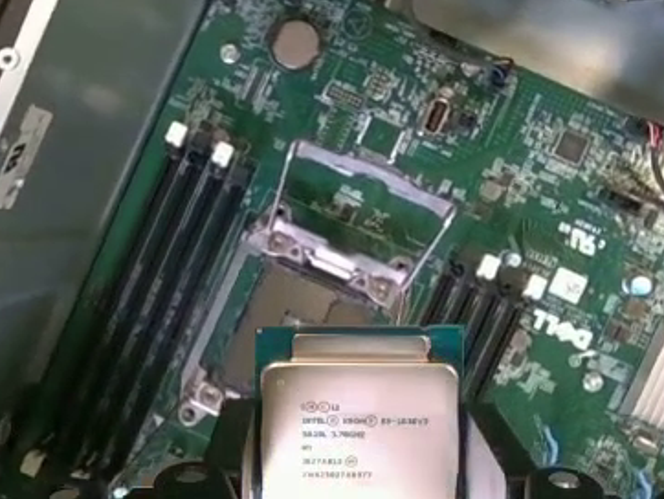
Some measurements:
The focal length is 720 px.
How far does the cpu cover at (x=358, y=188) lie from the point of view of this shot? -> around 302 mm
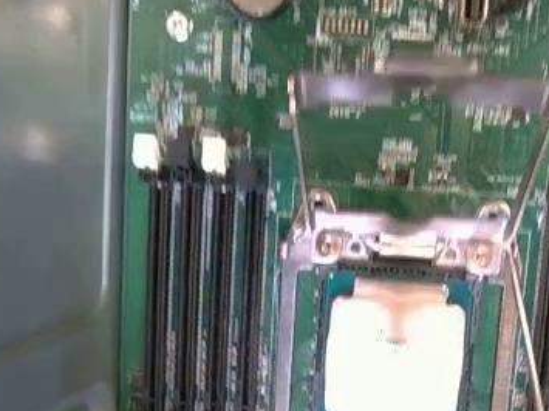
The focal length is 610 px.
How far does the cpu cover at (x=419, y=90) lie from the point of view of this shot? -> around 189 mm
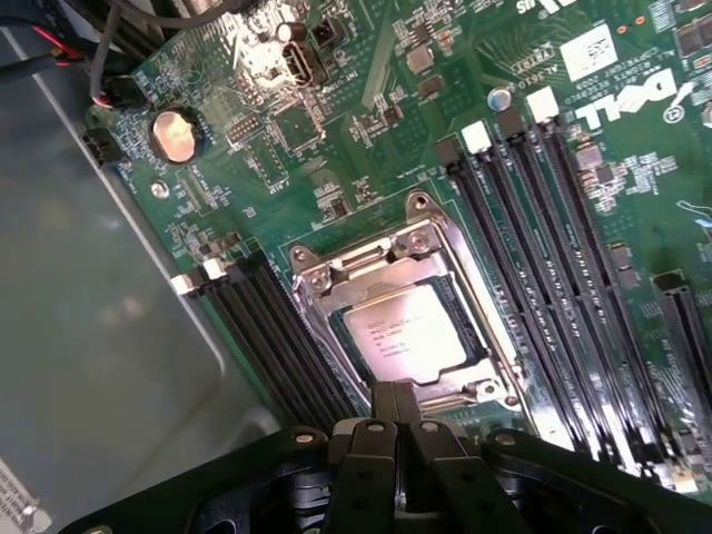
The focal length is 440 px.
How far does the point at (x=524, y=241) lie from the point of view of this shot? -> around 156 mm
